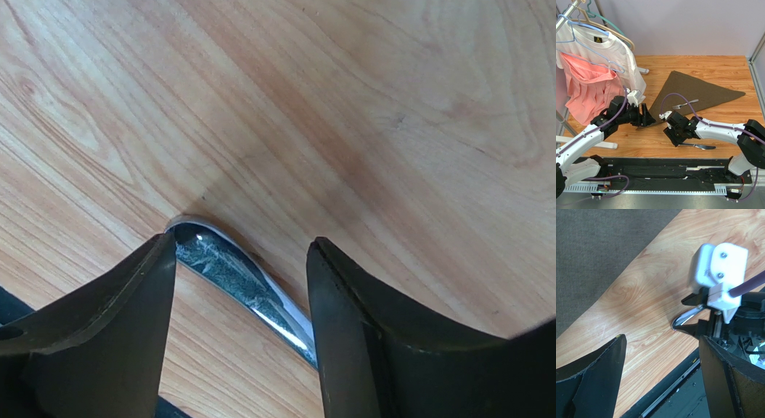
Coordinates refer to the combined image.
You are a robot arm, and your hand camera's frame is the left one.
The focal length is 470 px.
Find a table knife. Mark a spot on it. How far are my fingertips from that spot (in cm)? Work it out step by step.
Where the fingertips would meet: at (238, 245), depth ≈ 14.9 cm
Table knife: at (261, 296), depth ≈ 16.4 cm
Ahead = object depth − fingertip depth = 16.4 − 14.9 = 1.5 cm
Right of the fingertips ≈ 0.8 cm
Down from the fingertips ≈ 2.0 cm
Straight-line distance = √(ahead² + right² + down²) = √(1.5² + 0.8² + 2.0²) = 2.6 cm
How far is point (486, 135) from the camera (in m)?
0.138
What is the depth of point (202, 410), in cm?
20.1
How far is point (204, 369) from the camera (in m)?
0.190
